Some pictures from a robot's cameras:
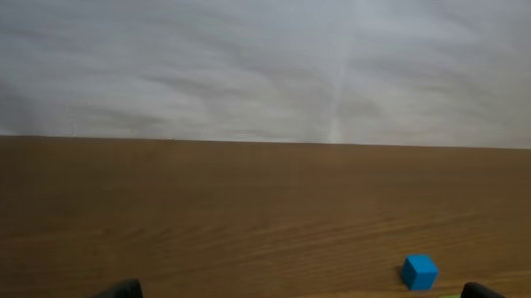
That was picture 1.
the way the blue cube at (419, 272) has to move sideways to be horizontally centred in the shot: left.
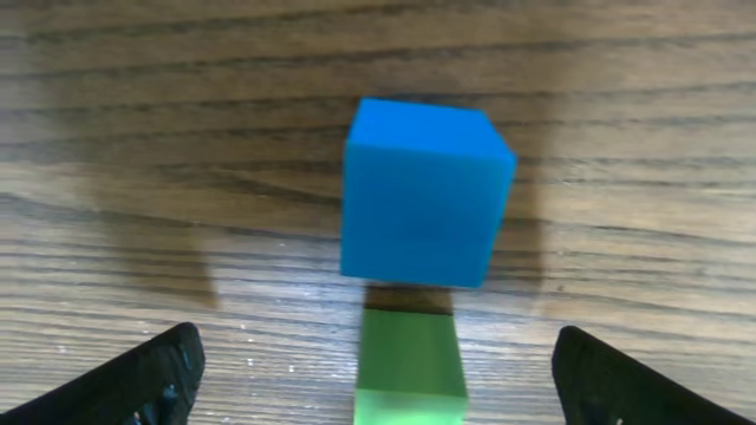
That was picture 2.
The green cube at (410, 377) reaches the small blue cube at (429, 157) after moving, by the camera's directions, 0 cm to the right, 5 cm up and 3 cm back.
